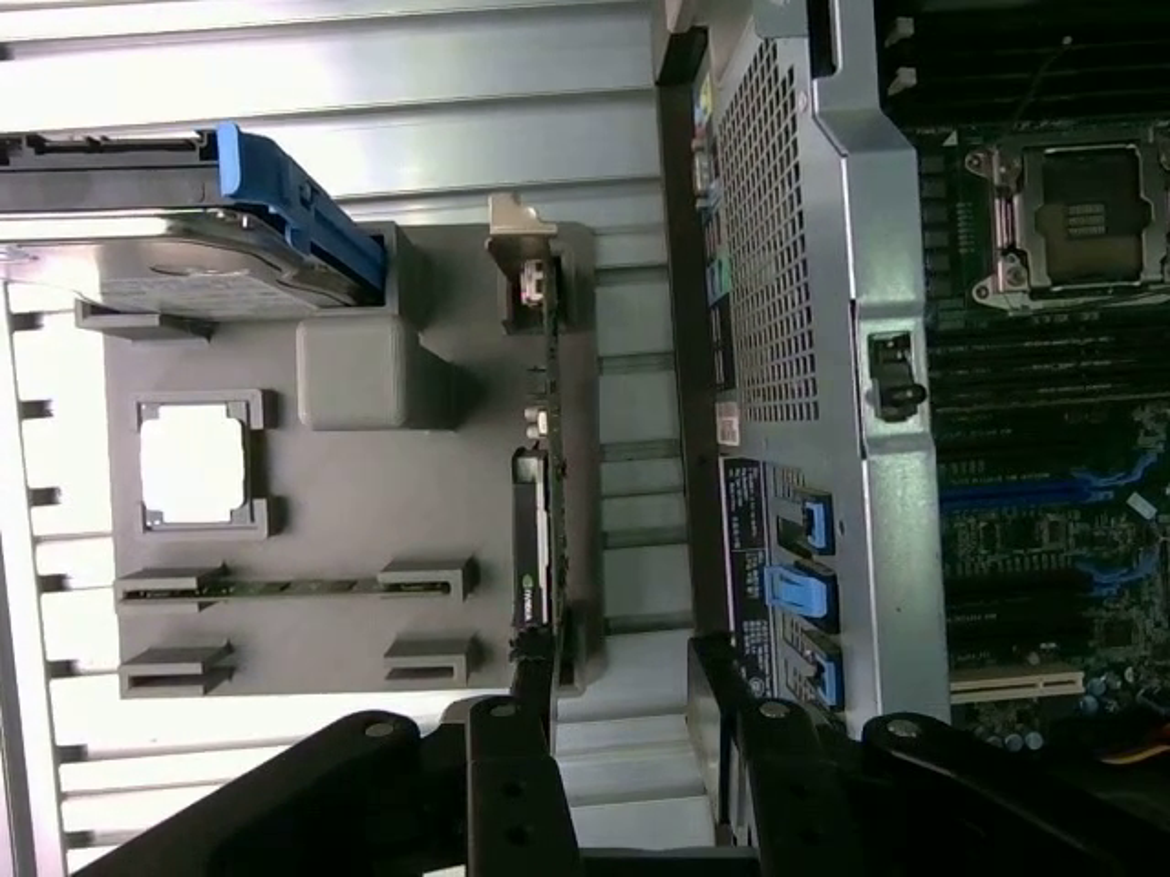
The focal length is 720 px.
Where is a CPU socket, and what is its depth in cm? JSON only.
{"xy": [1079, 200], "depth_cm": 30.5}
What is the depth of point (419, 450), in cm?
32.2
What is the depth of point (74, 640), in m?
0.330
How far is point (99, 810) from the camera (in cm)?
33.4
